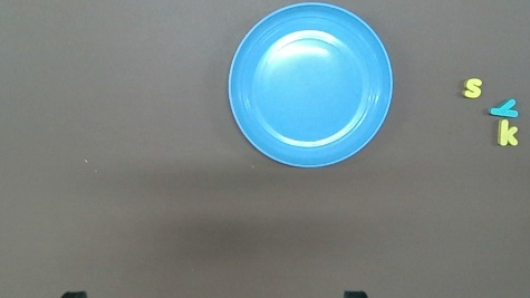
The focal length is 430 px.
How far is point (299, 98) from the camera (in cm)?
53.8
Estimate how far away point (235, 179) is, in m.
0.561
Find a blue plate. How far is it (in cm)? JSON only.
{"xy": [311, 71], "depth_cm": 53.3}
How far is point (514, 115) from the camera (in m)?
0.541
